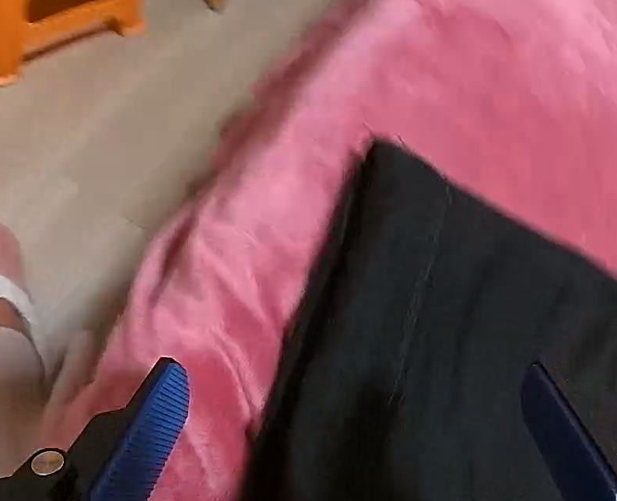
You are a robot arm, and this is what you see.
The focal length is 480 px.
<question>Compare the depth of point (356, 127) and point (43, 64); which is closer to the camera? Tell me briefly.</question>
<answer>Point (356, 127) is nearer the lens.</answer>
<question>Which is the more distant of point (278, 254) and point (85, 206)? Tell me briefly.</question>
<answer>Point (85, 206) is further away.</answer>
<question>Point (374, 98) vs point (338, 282), which is nearer the lens? Tell me briefly.</question>
<answer>Point (338, 282) sits closer.</answer>
<question>distance point (17, 271) and point (374, 98)
Tell me briefly.</question>
<answer>It comes to 460 mm.</answer>
<question>From where this photo was taken, how far away is point (17, 271)? Tell me briefly.</question>
<answer>Estimated at 488 mm.</answer>
